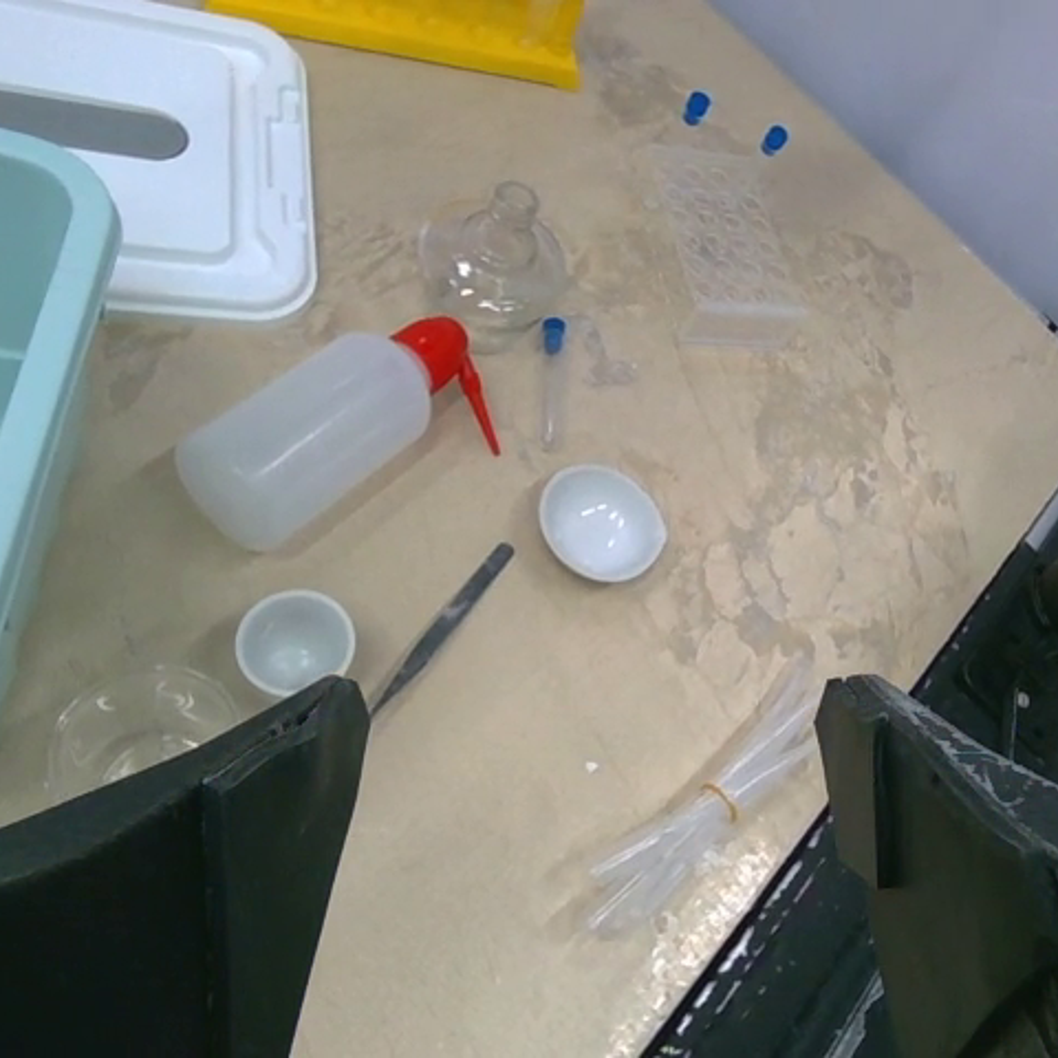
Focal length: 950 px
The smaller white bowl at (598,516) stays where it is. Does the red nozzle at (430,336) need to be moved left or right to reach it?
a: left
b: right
b
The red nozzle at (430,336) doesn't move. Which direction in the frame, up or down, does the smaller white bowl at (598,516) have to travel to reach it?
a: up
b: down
a
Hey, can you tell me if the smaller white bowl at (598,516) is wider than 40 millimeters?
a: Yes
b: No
a
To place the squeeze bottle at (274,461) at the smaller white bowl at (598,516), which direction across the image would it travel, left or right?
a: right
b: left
a
